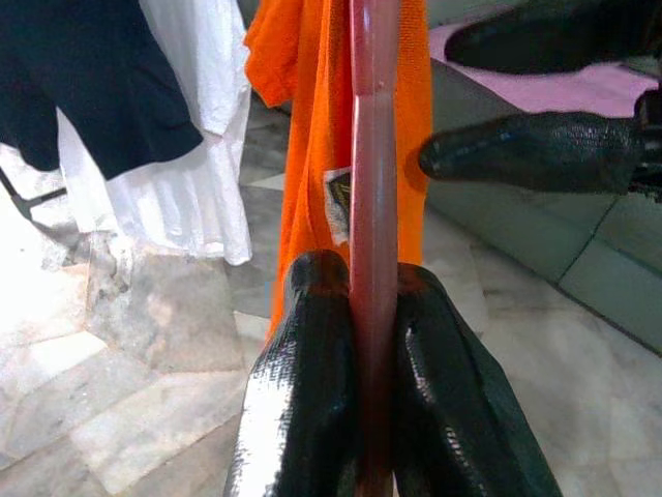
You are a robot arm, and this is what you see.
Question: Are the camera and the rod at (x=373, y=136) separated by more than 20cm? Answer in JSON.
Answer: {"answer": false}

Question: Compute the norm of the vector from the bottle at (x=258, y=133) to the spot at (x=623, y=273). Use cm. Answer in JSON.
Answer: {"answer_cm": null}

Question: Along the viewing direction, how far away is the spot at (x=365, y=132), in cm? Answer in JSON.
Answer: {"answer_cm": 7}

